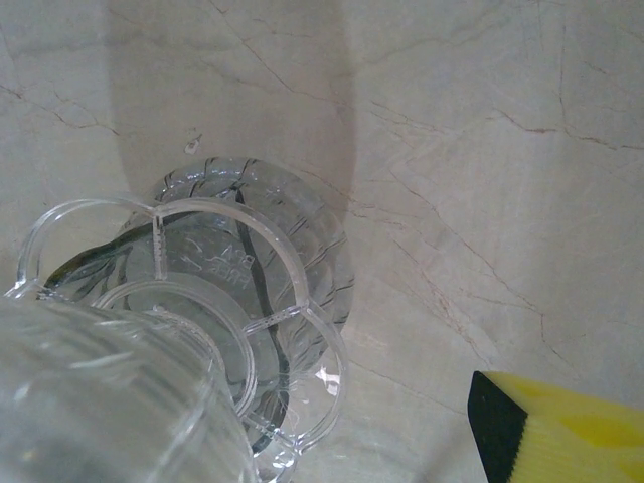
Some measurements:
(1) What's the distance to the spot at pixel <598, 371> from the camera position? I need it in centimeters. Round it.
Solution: It's roughly 20 centimeters from the lens.
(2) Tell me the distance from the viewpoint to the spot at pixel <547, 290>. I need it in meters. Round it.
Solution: Depth: 0.19 meters.
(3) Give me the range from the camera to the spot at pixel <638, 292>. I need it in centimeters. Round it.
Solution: 19 centimeters.
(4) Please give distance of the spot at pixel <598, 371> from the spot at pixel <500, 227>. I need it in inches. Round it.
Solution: roughly 4 inches
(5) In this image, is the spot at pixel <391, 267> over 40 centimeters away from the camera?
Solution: No
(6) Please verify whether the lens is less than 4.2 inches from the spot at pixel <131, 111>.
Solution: No
